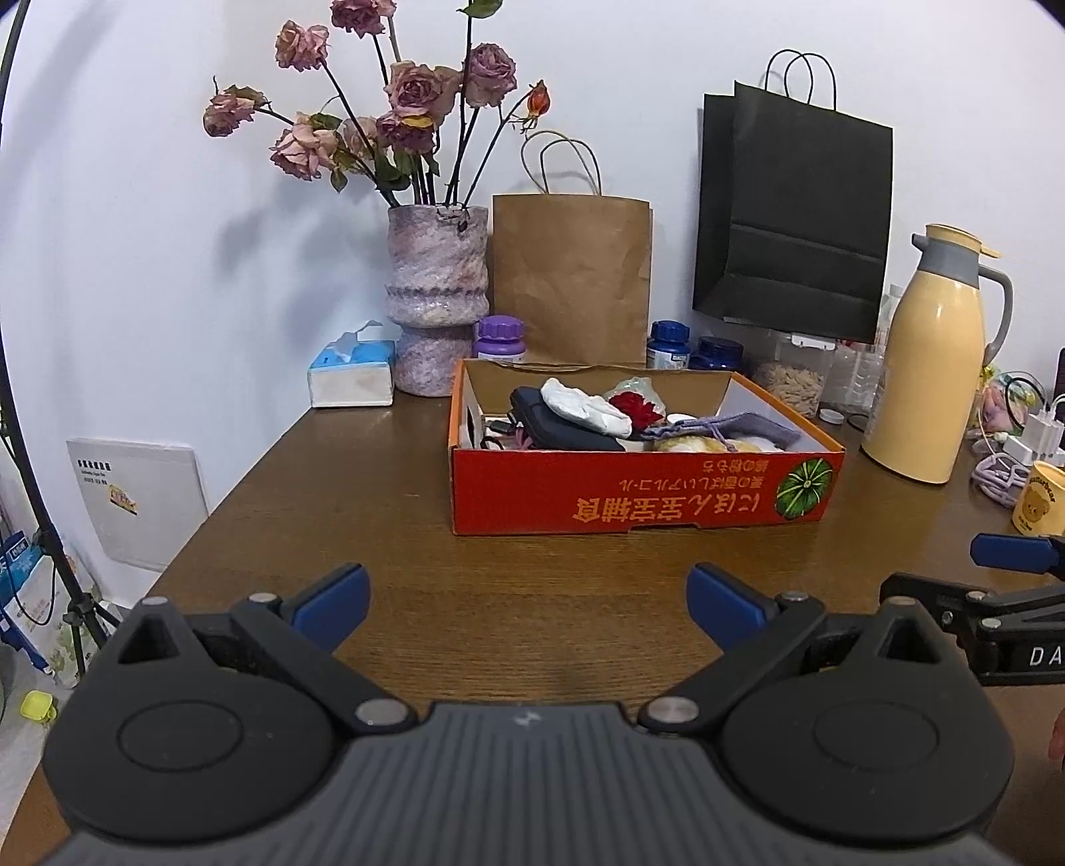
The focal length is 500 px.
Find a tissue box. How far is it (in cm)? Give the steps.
Location: (349, 371)
Edge pixels: (350, 332), (352, 406)
Size in the image = √((352 − 350)² + (406 − 332)²) = 74 px
Actual size ≈ 8.9 cm
Distance from the camera = focal length × actual size / size in the image = 500 × 8.9 / 74 = 60.1 cm
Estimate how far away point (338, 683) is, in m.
0.06
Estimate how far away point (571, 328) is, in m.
0.62
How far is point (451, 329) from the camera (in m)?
0.59
